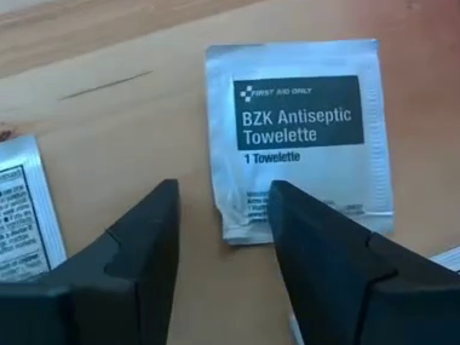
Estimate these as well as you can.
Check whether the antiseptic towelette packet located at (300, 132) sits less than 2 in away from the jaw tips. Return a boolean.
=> true
